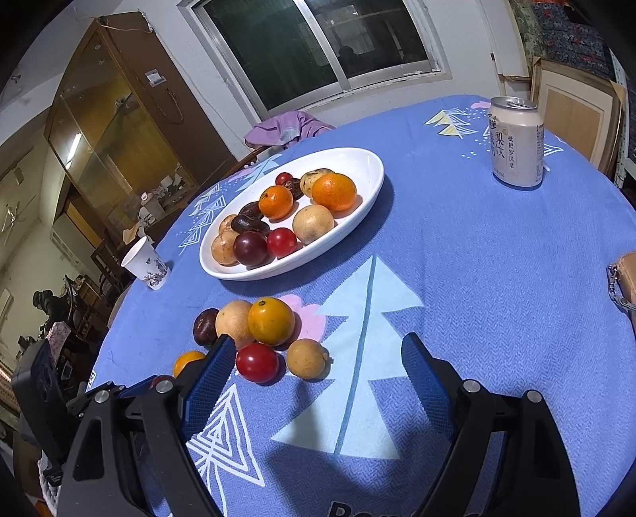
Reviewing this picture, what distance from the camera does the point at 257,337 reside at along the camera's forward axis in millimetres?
179

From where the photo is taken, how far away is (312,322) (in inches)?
7.68

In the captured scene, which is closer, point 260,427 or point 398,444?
point 398,444

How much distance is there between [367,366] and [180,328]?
239 mm

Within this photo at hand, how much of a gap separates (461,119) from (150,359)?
2.034 ft

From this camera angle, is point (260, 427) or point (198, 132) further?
point (198, 132)

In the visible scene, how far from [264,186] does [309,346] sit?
314 millimetres

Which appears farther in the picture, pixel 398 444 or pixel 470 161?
pixel 470 161

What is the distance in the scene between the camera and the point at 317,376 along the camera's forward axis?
0.16 m

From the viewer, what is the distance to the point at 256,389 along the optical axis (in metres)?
0.17

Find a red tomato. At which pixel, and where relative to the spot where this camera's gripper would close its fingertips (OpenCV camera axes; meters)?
(256,360), offset (-0.046, 0.027, 0.033)

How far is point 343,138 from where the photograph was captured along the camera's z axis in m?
0.44

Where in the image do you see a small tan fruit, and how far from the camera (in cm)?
[307, 356], 15.3 cm

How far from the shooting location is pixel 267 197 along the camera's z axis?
29.3 cm

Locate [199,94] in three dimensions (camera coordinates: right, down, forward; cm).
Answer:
(-72.8, -106.7, 105.8)

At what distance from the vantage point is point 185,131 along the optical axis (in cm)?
101.4

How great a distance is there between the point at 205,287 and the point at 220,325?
0.13m

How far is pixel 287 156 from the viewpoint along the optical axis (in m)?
0.50

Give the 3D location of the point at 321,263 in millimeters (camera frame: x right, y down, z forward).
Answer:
(2, -8, 237)

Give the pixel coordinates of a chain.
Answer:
(612, 289)
